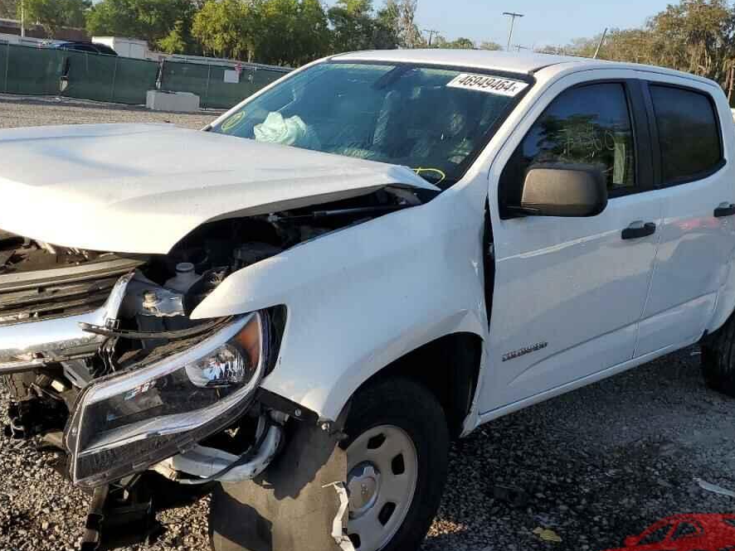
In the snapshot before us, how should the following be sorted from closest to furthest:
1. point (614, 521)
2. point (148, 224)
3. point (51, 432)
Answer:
point (148, 224) < point (51, 432) < point (614, 521)

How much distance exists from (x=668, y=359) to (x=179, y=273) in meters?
4.60

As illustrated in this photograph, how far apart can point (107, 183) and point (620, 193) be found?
242 cm

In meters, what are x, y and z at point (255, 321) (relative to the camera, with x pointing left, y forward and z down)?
(0.33, 2.40, 0.13)

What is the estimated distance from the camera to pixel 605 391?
538cm

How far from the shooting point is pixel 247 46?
7565cm

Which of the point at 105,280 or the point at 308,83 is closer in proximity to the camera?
the point at 105,280

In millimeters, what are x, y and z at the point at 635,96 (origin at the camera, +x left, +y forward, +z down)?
(-1345, 4169, -899)

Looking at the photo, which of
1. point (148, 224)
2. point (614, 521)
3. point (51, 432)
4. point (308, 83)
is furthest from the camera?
point (308, 83)

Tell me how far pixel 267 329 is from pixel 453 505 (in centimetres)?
172

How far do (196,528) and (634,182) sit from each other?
260cm

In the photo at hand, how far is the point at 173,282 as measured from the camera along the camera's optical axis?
8.47ft

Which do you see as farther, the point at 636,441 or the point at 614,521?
the point at 636,441

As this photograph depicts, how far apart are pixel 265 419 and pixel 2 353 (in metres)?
0.80

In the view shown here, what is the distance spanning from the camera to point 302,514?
2.55 m

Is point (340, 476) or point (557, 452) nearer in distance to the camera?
point (340, 476)

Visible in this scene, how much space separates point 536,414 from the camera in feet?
15.8

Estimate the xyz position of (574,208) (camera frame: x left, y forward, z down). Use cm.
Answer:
(-78, 311, -25)

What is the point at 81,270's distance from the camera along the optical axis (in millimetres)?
2546

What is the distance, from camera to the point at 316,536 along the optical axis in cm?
256

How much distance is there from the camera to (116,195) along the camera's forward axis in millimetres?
2457

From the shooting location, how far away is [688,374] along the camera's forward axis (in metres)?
5.84

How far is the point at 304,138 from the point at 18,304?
5.86 ft
